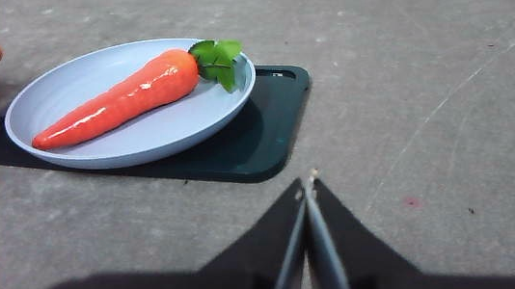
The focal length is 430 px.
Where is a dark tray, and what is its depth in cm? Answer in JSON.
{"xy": [248, 152], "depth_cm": 32.9}
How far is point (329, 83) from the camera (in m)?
0.423
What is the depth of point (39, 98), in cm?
37.4
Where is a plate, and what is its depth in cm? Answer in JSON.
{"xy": [174, 126], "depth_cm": 35.8}
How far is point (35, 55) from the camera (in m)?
0.504
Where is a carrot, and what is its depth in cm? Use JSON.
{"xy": [167, 78], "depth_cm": 36.9}
